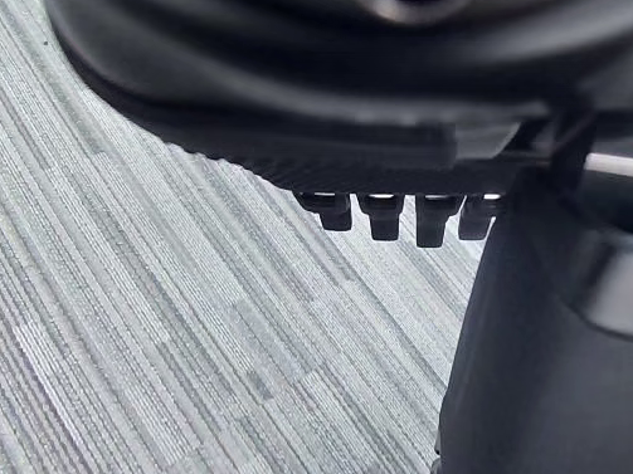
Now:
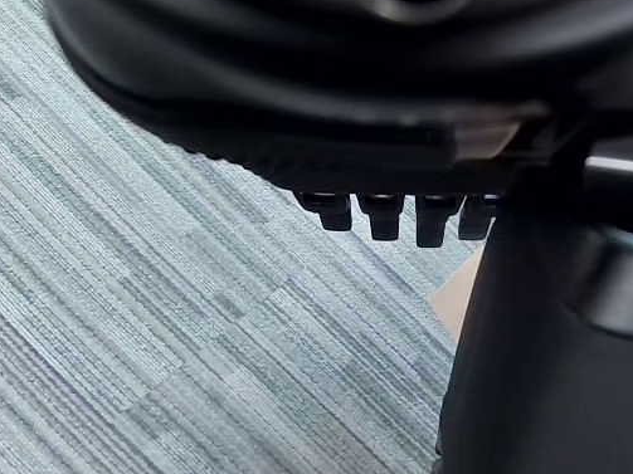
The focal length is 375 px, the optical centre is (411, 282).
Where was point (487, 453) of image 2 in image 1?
on the gripper
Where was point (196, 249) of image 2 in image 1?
[239, 321]
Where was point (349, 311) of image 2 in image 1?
[379, 405]
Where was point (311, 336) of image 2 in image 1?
[336, 429]
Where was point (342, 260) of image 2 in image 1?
[380, 349]
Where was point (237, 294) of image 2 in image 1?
[269, 373]
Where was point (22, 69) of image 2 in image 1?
[110, 128]
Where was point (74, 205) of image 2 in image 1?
[131, 263]
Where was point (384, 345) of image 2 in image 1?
[411, 449]
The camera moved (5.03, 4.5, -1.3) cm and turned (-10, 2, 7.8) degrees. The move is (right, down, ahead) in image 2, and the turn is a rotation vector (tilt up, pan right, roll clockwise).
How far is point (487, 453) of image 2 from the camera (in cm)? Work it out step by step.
In image 1: it moves with the camera, so can't triangulate
Estimated depth ≈ 6.2 cm
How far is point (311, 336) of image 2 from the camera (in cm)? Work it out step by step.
In image 1: (336, 429)
Lens distortion: small
Without the rotation = (336, 429) rotated by (10, -2, -7.8) degrees = (342, 368)
Parallax in y = 368 − 336 = 32 px
Pixels from centre = 368 − 282 = 86 px
Depth = (focal length × move down − pixels from centre × move ahead) ÷ parallax = (375 × 4.5 − 86 × (-1.3)) ÷ 32 = (1687.5 − (-111.8)) ÷ 32 = 1799.3 ÷ 32 = 56.2 cm
